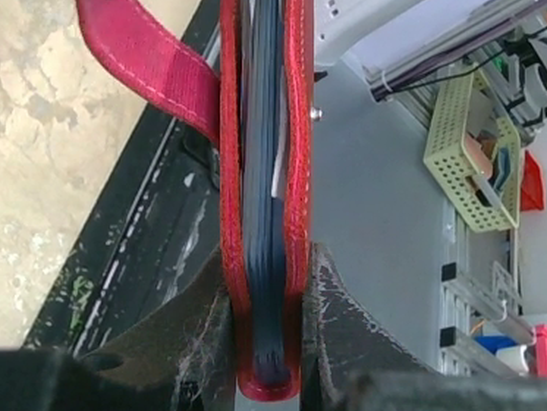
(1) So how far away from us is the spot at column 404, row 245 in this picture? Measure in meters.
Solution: 0.875 meters.
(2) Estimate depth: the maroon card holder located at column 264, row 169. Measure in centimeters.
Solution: 10.9 centimeters, roughly.
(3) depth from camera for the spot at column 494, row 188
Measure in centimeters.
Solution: Close to 99.3 centimeters.
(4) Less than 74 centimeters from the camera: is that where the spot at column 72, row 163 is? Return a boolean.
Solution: True
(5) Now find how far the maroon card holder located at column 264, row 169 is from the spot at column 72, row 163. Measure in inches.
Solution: Around 18.2 inches.
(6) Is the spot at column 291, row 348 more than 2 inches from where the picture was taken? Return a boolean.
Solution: True
